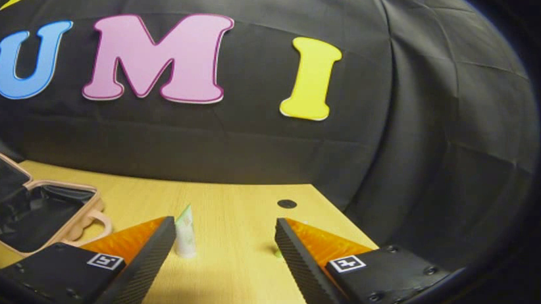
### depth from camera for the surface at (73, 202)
266 mm

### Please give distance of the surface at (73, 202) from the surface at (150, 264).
437 mm

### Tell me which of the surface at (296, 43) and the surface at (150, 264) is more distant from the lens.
The surface at (296, 43)

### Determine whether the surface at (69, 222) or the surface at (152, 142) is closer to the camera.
The surface at (69, 222)

